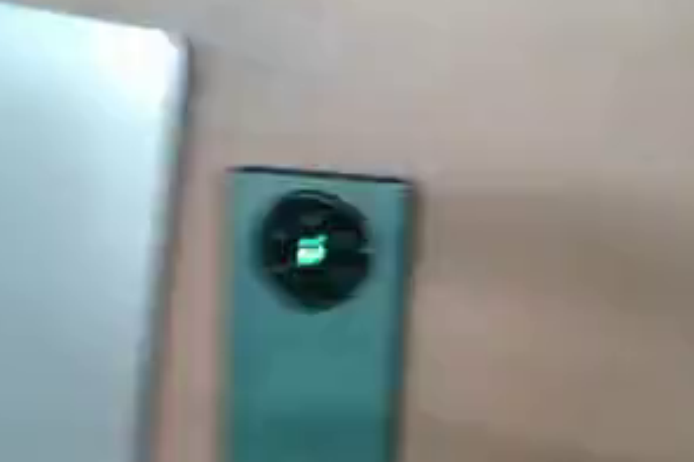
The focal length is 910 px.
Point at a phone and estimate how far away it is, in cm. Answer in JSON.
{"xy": [320, 242], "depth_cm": 34.3}
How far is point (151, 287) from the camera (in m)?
0.367
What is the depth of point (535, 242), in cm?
34.0
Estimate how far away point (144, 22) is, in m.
0.348
